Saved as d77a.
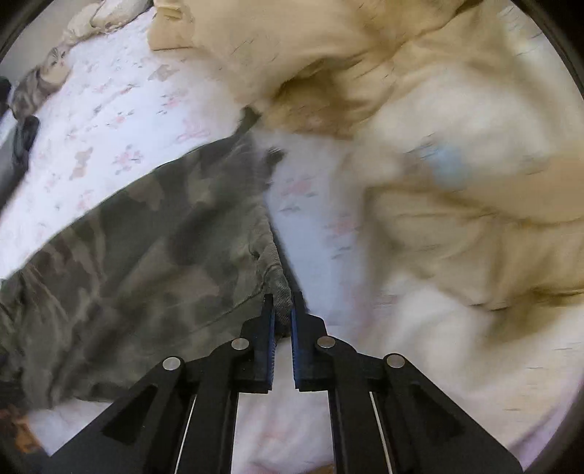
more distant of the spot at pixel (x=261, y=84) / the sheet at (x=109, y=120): the sheet at (x=109, y=120)
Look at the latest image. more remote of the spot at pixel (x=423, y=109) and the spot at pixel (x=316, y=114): the spot at pixel (x=316, y=114)
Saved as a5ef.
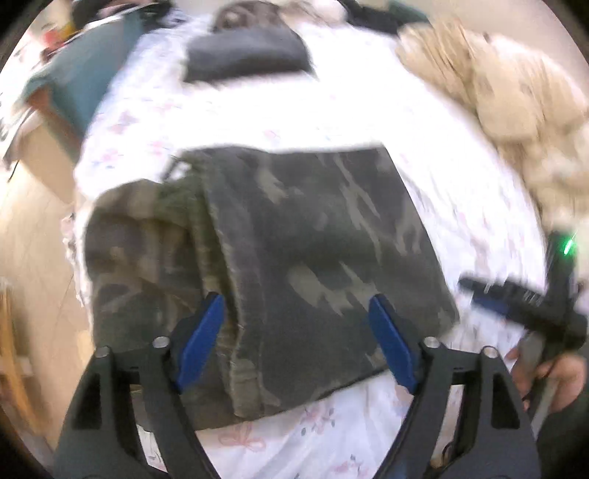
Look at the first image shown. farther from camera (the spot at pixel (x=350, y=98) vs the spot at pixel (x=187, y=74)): the spot at pixel (x=187, y=74)
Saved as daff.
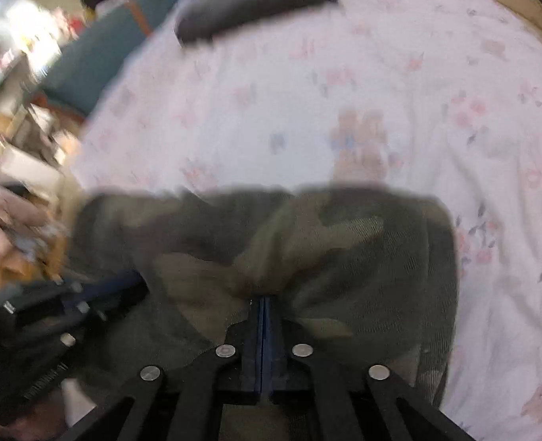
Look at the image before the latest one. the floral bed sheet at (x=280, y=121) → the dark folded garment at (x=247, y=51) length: 21.6 centimeters
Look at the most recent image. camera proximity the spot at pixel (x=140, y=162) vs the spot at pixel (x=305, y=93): the spot at pixel (x=305, y=93)
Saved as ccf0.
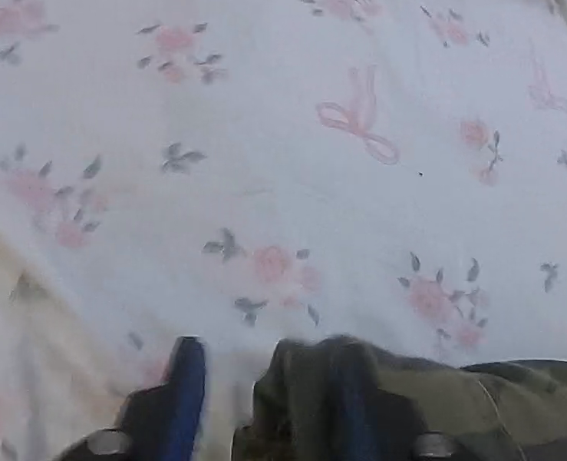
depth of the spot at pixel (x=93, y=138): 20.2 centimeters
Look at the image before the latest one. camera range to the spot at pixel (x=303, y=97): 19.5 centimeters
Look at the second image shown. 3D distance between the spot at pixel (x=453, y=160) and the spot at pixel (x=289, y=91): 34.7 centimeters
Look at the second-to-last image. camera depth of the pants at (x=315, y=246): 12.3 centimeters
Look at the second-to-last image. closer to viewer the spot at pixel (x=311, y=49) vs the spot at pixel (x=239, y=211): the spot at pixel (x=239, y=211)
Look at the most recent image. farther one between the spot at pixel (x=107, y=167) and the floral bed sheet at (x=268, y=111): the floral bed sheet at (x=268, y=111)
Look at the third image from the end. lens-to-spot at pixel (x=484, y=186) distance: 33.6 centimeters
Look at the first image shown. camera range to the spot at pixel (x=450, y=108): 9.2 centimeters
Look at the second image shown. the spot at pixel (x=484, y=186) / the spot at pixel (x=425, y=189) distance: 18.8 centimeters
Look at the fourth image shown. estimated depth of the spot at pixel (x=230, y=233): 20.4 centimeters
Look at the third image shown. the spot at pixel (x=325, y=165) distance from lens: 16.6 centimeters
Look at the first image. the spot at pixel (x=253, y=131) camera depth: 26.5 centimeters
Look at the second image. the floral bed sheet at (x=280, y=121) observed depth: 32.8 centimeters
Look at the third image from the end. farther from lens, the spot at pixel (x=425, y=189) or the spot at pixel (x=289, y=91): the spot at pixel (x=289, y=91)
